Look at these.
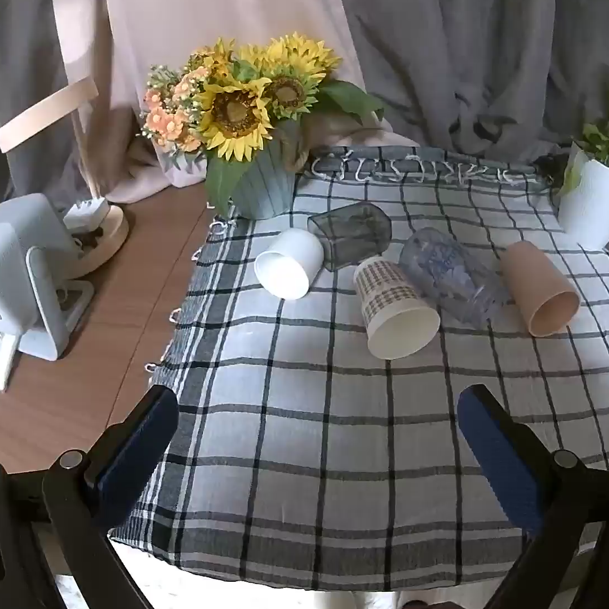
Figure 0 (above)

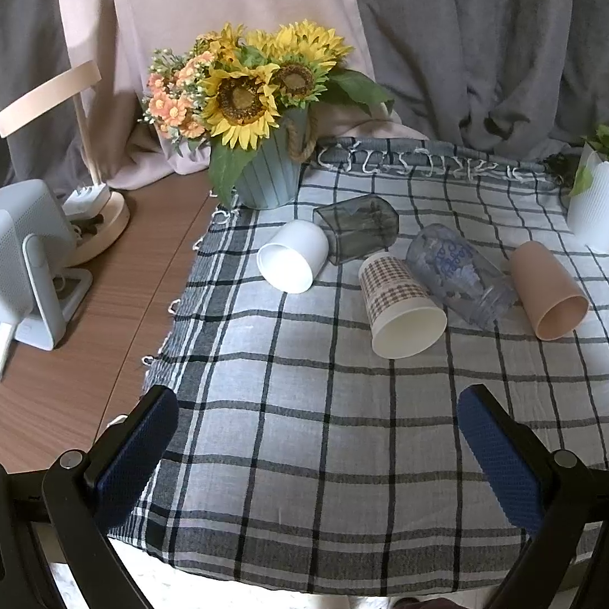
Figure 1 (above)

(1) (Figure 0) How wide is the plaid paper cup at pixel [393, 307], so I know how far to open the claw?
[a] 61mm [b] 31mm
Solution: [a]
